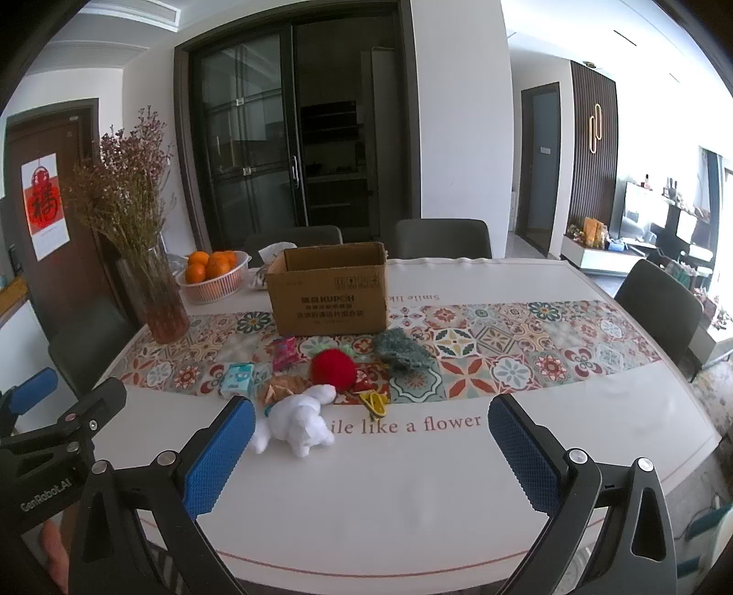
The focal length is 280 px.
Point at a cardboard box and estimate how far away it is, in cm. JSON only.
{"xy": [324, 290], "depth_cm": 53.3}
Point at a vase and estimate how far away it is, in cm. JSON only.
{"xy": [156, 298], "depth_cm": 54.2}
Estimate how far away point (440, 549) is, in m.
0.24
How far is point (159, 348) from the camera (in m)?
0.58
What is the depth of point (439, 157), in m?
1.44
